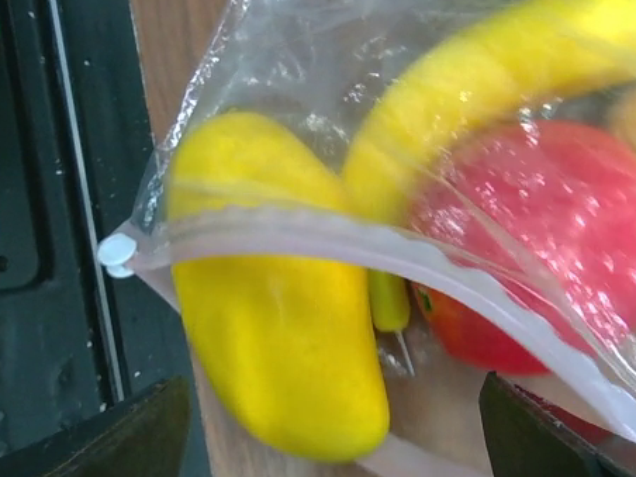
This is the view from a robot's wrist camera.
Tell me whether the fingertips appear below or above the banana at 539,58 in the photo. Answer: Below.
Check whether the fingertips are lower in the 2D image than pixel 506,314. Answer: Yes.
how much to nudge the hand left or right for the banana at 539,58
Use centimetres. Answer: Right 6.6 centimeters.
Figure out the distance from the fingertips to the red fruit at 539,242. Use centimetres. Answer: 7.8 centimeters.
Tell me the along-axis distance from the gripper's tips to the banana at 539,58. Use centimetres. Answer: 9.8 centimeters.
